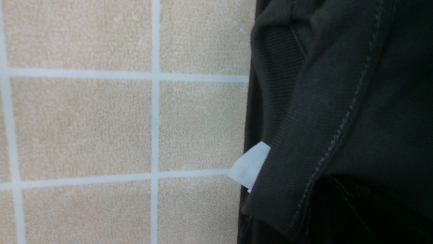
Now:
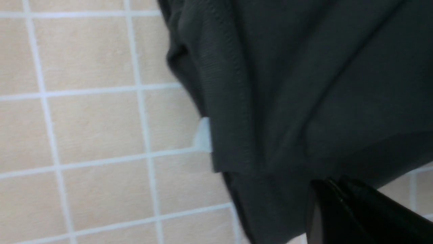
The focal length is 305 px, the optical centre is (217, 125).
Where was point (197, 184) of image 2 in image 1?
[215, 218]
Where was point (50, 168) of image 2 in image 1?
[6, 185]
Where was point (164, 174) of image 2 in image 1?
[174, 203]
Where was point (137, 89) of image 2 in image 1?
[154, 79]
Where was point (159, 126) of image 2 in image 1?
[177, 136]
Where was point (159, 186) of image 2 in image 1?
[164, 218]
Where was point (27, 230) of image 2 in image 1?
out of view
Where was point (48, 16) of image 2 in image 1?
out of view
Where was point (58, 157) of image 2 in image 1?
[19, 168]
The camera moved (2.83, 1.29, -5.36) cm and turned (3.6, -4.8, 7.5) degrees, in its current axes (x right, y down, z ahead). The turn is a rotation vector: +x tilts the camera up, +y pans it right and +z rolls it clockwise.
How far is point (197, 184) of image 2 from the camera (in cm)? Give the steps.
In image 1: (215, 218)
Lens distortion: small
Without the rotation = (215, 218) rotated by (-3.6, 4.8, -7.5) degrees = (255, 238)
Parallax in x = 255 - 197 = 58 px
Pixels from centre = 255 - 217 = 38 px
Depth = (focal length × move right - pixels from centre × move ahead) / parallax = (305 × 2.83 - 38 × (-5.36)) / 58 = (863.15 - (-203.68)) / 58 = 1066.83 / 58 = 18.4 cm
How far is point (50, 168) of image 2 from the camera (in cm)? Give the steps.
In image 1: (6, 185)
Lens distortion: small
Without the rotation = (6, 185) rotated by (-3.6, 4.8, -7.5) degrees = (49, 226)
Parallax in y = 226 - 168 = 58 px
Pixels from centre = 226 - 125 = 101 px
Depth = (focal length × move down - pixels from centre × move ahead) / parallax = (305 × 1.29 - 101 × (-5.36)) / 58 = (393.45 - (-541.36)) / 58 = 934.81 / 58 = 16.1 cm
